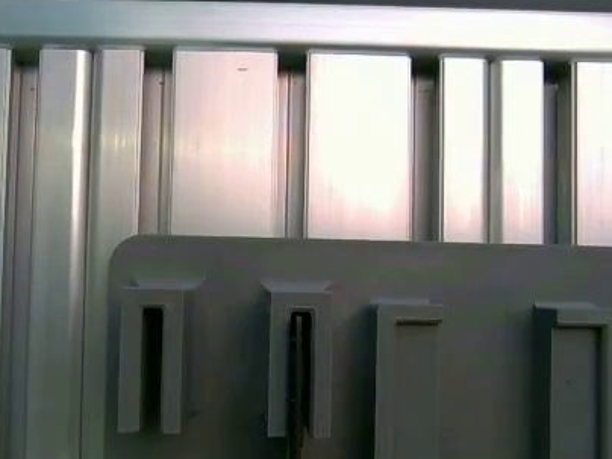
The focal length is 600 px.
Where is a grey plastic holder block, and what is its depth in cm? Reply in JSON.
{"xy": [408, 350], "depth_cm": 15.9}
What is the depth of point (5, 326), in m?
0.174
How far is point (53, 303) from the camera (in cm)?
17.4
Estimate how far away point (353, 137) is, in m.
0.176
